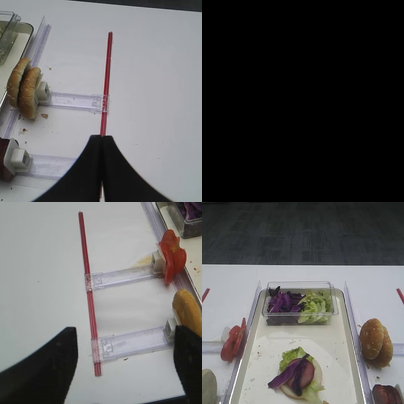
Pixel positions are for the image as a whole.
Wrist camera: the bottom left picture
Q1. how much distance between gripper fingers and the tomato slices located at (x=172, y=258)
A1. 11.0 inches

